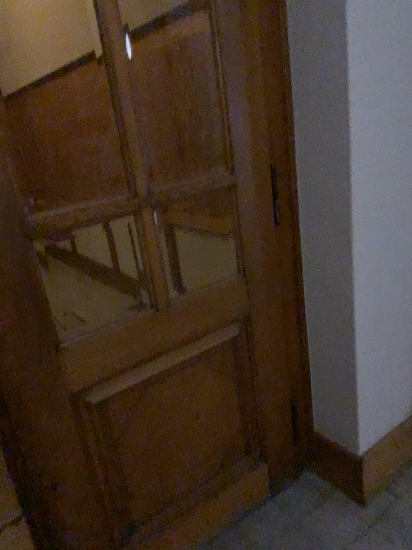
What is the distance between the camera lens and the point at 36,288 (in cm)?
125

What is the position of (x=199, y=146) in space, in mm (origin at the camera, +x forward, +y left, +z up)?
(2961, 36, 800)

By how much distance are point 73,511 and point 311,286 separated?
116 centimetres

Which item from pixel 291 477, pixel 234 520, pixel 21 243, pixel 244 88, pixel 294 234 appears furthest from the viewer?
pixel 291 477

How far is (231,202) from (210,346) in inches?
20.6

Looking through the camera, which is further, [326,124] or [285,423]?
[285,423]

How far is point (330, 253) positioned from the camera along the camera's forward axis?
5.55 feet

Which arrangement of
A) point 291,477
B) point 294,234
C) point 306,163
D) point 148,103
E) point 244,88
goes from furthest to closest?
point 148,103, point 291,477, point 294,234, point 306,163, point 244,88

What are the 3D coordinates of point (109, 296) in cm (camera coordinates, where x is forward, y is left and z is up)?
(491, 103, -30)

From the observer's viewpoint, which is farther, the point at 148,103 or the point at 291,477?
the point at 148,103

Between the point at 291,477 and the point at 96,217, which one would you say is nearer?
the point at 96,217

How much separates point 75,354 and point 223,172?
1774 millimetres

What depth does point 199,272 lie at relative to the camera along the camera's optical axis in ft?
11.4

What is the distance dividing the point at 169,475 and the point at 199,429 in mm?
190

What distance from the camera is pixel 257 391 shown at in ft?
6.04

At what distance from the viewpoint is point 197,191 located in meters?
3.01

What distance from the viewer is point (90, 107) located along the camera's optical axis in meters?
4.41

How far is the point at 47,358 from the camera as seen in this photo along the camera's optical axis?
4.22 ft

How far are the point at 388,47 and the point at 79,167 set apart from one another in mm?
3916

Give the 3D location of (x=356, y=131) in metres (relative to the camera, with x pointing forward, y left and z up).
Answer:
(1.54, -0.51, 0.47)

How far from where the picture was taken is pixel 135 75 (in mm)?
3316

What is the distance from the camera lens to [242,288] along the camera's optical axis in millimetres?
1683

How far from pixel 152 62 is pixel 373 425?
8.64ft
